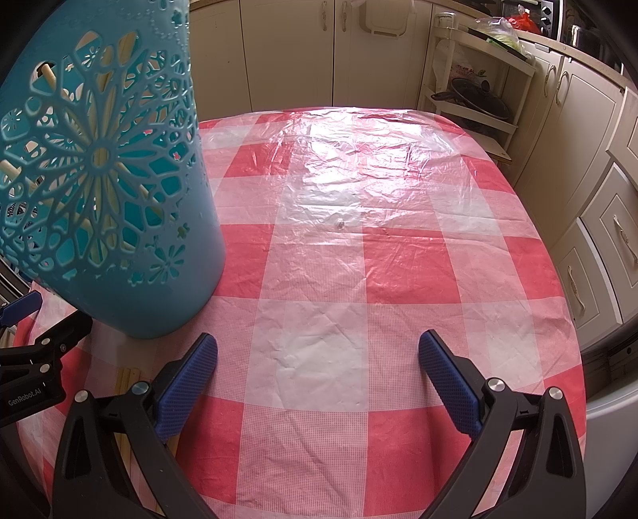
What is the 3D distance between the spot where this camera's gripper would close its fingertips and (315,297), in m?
0.022

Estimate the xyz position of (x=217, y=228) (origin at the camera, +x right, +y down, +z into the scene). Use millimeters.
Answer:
(-55, -21, 123)

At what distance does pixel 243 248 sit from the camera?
0.468ft

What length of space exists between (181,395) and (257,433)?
39 mm

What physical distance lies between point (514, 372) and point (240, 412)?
143 millimetres

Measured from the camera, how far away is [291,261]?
13.6 centimetres

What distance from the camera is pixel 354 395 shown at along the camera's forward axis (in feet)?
0.317

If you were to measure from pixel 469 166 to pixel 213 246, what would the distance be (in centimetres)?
23.1

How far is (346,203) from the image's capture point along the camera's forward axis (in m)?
0.162

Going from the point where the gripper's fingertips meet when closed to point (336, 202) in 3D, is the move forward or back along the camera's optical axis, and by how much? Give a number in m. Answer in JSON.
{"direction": "forward", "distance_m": 0.034}

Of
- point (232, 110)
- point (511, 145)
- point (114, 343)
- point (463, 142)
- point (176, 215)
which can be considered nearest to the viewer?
point (176, 215)

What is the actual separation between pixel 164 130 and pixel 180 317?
88mm

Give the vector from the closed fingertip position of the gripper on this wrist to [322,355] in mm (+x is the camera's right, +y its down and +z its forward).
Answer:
(0, 4, -22)

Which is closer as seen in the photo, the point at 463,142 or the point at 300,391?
the point at 300,391

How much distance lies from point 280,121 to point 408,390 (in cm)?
27.8

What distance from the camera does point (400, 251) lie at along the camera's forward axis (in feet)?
0.458

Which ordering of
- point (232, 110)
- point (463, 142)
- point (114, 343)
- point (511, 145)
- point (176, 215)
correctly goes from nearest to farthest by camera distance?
point (176, 215), point (114, 343), point (463, 142), point (511, 145), point (232, 110)

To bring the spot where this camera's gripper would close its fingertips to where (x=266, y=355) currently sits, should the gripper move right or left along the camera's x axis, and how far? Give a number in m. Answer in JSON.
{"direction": "left", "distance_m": 0.026}

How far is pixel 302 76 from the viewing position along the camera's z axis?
2.597 ft

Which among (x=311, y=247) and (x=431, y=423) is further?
(x=311, y=247)

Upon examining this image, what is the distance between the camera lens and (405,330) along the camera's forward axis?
0.370 feet

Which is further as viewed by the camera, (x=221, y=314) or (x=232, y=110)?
(x=232, y=110)

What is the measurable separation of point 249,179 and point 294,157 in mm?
44

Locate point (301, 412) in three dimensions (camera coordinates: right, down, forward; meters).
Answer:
(-0.008, 0.062, 0.092)

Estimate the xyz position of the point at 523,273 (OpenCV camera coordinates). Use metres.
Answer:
(0.142, 0.004, 0.127)

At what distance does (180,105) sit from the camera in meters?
0.059

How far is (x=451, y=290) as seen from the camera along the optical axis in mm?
124
